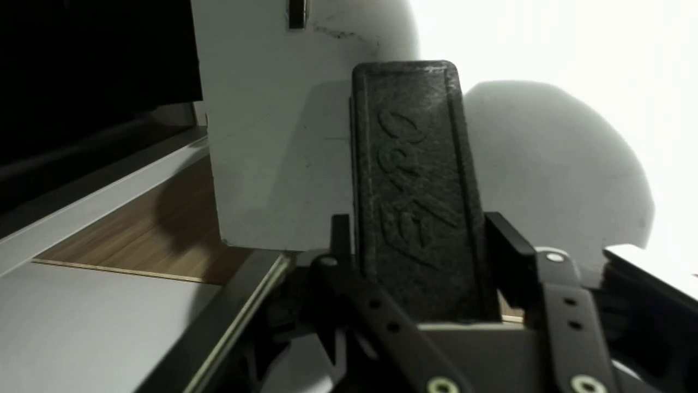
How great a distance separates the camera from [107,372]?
39.7 centimetres

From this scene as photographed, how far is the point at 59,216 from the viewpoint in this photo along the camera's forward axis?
0.779m

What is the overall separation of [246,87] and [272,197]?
2.71 inches

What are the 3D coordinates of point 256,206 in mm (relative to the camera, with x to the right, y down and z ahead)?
(-60, 6, 260)

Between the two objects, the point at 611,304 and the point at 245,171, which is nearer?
the point at 611,304

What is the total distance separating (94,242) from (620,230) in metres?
0.722

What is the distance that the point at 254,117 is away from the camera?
0.805 ft

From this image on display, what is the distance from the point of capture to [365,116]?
173 mm

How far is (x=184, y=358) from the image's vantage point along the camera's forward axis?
0.083m

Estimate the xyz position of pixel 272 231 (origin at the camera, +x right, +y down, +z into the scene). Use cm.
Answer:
(-4.9, 2.2, 25.8)

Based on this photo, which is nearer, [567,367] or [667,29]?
[567,367]

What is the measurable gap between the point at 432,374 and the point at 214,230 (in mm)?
628

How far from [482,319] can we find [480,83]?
0.117 metres

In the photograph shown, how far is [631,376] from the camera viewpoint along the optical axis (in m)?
0.083

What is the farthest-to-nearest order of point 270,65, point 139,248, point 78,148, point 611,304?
point 78,148
point 139,248
point 270,65
point 611,304

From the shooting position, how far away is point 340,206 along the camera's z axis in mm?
240

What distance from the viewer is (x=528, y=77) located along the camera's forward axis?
191 mm

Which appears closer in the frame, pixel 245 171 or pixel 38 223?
pixel 245 171

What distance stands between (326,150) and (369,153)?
0.244 feet

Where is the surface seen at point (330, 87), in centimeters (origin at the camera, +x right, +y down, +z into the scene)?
(-1.0, -6.1, 22.4)

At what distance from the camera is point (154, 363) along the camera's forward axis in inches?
15.73

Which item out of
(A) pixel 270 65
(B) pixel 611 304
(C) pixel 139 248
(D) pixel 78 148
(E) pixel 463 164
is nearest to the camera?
(B) pixel 611 304
